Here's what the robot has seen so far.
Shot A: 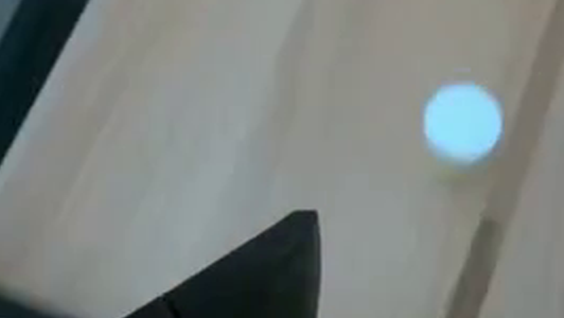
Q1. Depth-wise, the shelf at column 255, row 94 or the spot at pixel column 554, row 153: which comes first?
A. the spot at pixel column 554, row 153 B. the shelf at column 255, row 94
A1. B

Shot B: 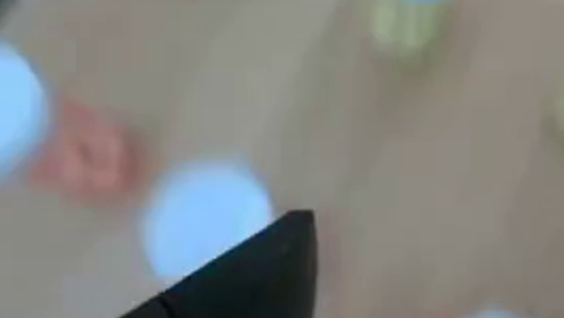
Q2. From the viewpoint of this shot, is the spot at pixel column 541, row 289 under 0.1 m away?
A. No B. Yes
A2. A

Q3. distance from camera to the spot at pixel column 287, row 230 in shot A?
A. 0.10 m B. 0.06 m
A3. A

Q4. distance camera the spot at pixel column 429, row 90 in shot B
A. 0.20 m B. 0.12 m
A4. A

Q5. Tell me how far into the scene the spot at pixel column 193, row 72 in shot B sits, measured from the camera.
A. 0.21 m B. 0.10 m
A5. A

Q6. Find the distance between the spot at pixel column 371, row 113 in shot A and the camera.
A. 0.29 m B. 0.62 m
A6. A

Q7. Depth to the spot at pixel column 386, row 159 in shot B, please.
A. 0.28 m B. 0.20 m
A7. B

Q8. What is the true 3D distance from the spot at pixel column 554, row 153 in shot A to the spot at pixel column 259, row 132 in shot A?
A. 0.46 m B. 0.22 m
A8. B

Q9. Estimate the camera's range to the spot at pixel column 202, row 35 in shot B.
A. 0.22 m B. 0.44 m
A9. A

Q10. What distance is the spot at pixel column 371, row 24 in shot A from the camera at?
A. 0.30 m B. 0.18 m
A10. A

